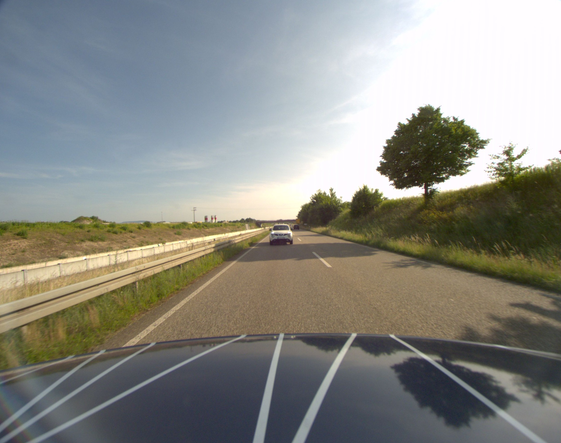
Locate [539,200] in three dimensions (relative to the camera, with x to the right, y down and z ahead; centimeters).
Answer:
(1175, -94, 961)

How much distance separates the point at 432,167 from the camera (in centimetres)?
1618

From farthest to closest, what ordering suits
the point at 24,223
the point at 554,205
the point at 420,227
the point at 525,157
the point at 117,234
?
the point at 117,234
the point at 24,223
the point at 420,227
the point at 525,157
the point at 554,205

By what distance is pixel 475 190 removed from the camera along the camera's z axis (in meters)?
15.0

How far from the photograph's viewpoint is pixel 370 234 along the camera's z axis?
2128 centimetres

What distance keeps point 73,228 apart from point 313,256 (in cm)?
6304

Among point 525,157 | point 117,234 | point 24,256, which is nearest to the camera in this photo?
point 525,157

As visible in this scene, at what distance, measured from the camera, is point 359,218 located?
29.7m

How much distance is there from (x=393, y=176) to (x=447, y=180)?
4.48 metres

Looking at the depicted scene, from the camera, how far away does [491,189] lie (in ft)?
43.2

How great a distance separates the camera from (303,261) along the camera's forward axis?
31.1 ft

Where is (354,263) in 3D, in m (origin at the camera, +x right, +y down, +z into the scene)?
(3.05, 1.73, 8.71)

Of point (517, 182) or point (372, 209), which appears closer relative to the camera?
point (517, 182)

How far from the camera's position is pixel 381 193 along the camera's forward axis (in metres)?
30.7

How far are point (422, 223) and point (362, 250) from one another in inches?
245

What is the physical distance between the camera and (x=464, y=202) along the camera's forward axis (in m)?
14.5

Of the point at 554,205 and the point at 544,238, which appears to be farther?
the point at 554,205

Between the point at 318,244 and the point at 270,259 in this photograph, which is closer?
the point at 270,259

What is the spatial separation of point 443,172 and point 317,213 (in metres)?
44.9

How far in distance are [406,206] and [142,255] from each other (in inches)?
1225

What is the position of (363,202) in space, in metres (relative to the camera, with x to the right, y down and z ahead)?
(12.30, -2.75, 31.35)

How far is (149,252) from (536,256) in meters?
33.5

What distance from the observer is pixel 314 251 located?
12.6 m
